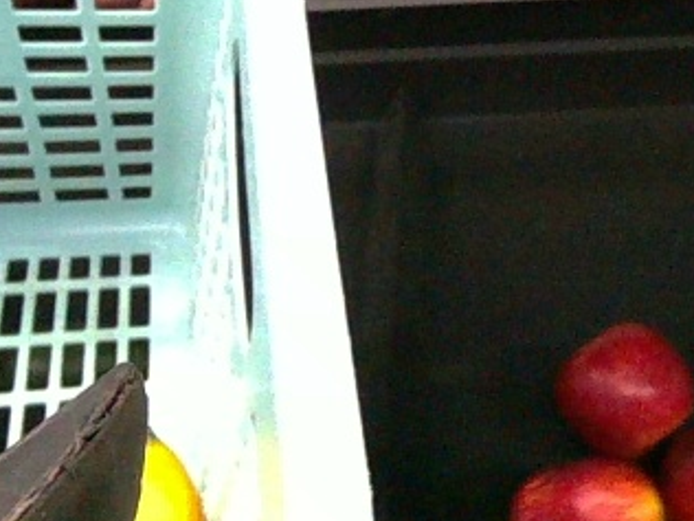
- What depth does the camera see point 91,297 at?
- 411 mm
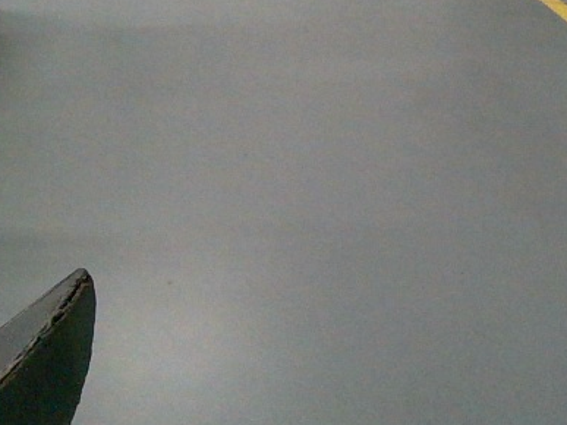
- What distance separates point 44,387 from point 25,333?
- 8 mm
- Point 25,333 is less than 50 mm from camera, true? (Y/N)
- N
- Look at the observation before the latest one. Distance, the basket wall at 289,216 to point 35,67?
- 201 mm
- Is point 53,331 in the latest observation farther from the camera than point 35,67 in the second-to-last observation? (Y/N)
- N
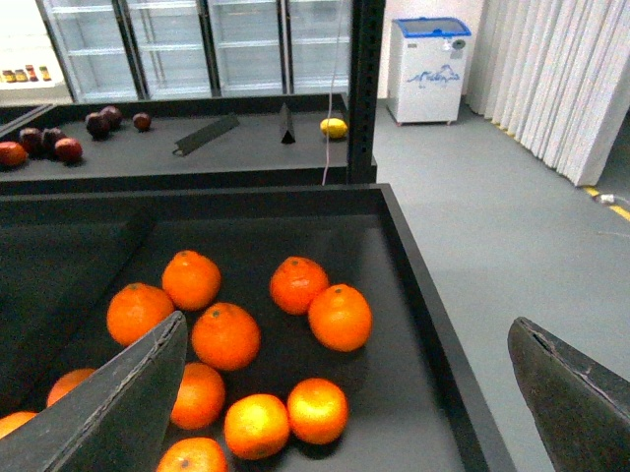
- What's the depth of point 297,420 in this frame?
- 444 mm
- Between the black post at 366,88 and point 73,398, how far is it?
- 841 mm
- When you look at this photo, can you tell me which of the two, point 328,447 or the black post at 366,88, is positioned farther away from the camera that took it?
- the black post at 366,88
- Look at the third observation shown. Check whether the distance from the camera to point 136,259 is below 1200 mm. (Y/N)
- Y
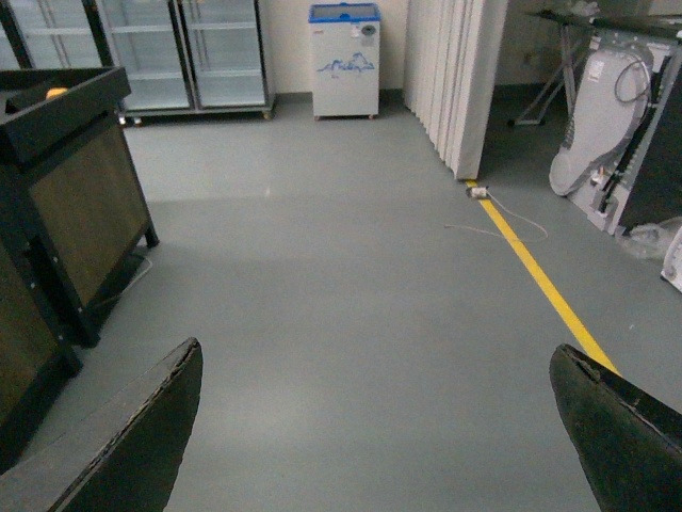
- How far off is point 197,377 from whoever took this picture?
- 97 mm
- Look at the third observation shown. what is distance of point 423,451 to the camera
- 458 mm
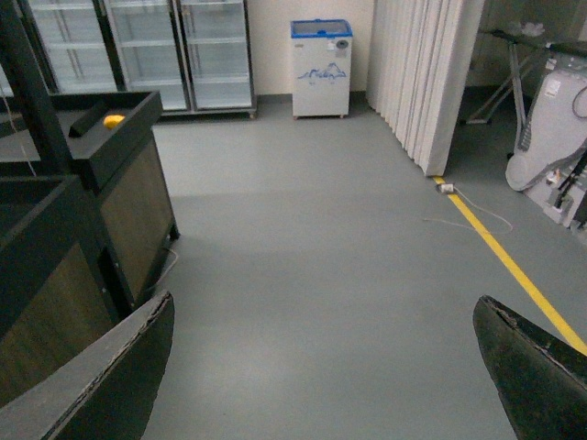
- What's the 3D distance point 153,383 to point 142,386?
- 5 mm
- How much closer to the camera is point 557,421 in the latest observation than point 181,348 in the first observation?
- 322 mm
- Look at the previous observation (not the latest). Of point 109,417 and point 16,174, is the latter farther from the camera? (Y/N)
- Y
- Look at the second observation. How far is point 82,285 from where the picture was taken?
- 94 mm
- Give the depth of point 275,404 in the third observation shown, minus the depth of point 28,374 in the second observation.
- 377 mm
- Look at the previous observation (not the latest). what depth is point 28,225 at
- 989 mm
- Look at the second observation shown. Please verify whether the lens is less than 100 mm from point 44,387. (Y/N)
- Y
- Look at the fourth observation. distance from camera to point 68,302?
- 1112 mm
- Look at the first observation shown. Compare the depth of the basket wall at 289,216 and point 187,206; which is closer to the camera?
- the basket wall at 289,216
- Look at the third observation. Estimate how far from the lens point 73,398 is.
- 69 mm
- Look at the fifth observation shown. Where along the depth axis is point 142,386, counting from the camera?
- 82 mm
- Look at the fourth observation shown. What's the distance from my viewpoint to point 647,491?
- 73 mm
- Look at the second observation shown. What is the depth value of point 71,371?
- 91 mm
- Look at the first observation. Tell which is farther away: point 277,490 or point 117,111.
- point 117,111
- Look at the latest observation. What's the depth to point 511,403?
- 85 mm
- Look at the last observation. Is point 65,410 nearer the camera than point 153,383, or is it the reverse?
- point 65,410
